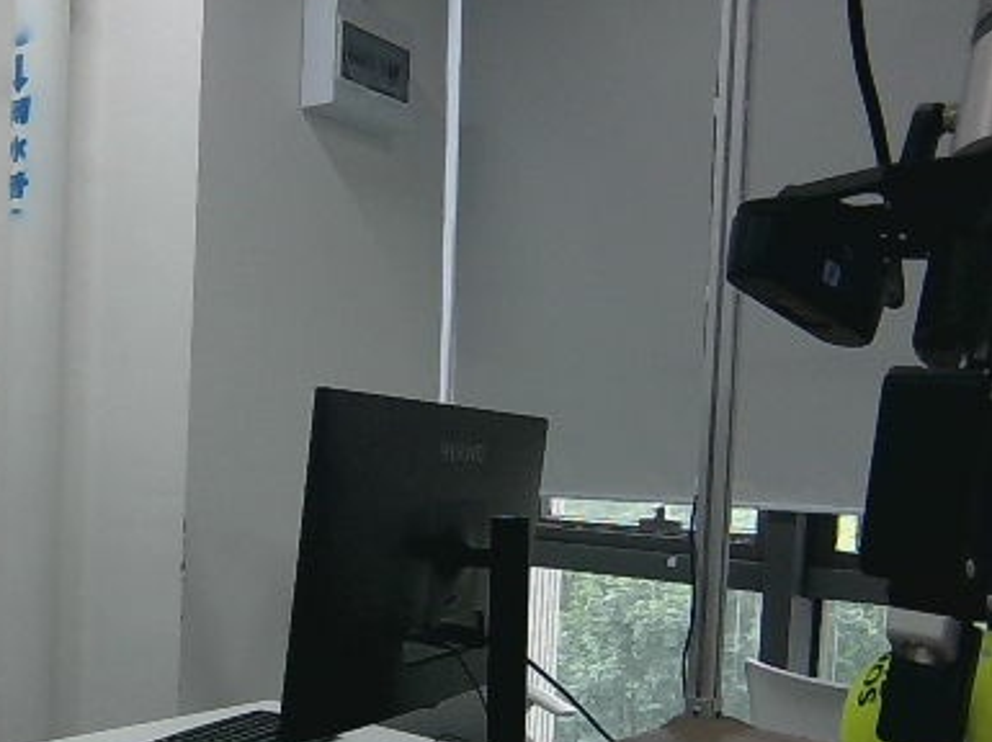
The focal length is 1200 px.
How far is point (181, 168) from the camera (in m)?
2.403
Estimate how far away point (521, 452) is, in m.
1.370
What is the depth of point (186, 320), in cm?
240.1
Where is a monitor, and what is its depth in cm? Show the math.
Pixel: (421, 488)
Edges: (404, 712), (437, 402)
Apparent size = √((437 - 404)² + (712 - 402)²) = 312 px
Real size ≈ 31.4 cm
Depth = focal length · real size / apparent size = 1200 · 31.4 / 312 = 120.8 cm
